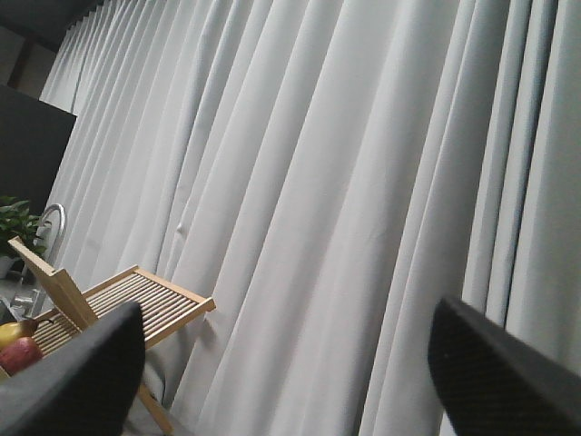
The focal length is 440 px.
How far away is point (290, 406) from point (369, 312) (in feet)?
0.789

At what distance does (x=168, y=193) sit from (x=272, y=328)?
0.638 metres

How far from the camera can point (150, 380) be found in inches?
42.92

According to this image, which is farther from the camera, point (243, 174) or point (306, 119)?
point (243, 174)

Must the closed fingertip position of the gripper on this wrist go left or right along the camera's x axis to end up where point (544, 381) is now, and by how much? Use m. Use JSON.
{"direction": "right", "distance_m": 0.042}

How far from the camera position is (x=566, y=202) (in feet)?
1.820

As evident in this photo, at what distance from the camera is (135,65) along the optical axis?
1988mm

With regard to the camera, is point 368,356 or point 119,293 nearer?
point 368,356

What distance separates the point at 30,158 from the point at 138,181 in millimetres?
1092

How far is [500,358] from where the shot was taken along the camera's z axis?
86 millimetres

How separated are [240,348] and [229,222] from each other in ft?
1.051

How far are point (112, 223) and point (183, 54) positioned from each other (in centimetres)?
65.6

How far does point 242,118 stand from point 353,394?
692mm

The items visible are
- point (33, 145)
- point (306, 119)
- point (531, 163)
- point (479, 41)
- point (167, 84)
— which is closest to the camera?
point (531, 163)

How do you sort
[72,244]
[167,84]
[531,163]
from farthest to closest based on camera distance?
[72,244]
[167,84]
[531,163]

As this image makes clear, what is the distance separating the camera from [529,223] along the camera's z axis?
0.554 meters

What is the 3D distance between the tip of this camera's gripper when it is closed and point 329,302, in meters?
0.708

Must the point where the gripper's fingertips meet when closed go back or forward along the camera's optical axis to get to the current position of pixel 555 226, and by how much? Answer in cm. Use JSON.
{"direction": "forward", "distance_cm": 43.2}

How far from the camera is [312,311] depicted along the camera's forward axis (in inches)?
33.03

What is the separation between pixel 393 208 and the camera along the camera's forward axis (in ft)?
2.420

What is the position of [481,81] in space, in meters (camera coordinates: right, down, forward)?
(0.285, -0.192, 0.679)

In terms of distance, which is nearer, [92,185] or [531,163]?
[531,163]

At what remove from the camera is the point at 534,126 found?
1.930ft

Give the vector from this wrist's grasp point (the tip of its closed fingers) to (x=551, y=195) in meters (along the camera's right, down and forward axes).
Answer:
(0.318, -0.047, 0.437)

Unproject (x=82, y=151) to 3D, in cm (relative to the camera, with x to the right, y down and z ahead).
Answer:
(-104.3, -28.0, 220.5)

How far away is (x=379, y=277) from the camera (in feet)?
2.377

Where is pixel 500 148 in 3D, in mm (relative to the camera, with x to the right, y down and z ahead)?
(279, -81, 604)
